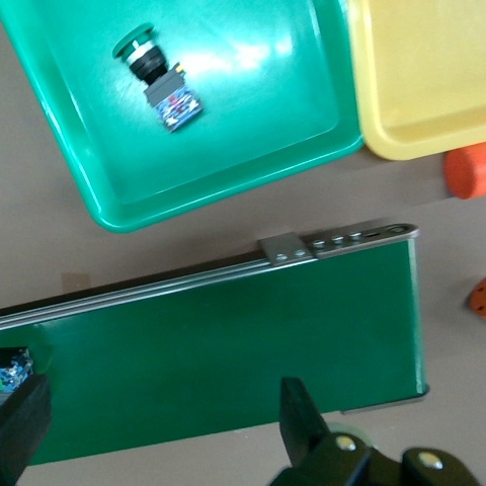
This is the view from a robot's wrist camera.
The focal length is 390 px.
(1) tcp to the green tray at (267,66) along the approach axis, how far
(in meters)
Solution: Approx. 0.183 m.
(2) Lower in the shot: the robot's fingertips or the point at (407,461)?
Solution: The point at (407,461).
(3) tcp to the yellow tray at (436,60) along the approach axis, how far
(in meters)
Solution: Approx. 0.176 m.
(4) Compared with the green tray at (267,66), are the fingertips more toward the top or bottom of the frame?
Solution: Bottom.
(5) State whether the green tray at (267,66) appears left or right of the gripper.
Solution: Right.
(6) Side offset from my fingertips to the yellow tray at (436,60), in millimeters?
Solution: Right by 211 mm.
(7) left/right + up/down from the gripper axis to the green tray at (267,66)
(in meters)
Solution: Right by 0.073 m and up by 0.188 m.
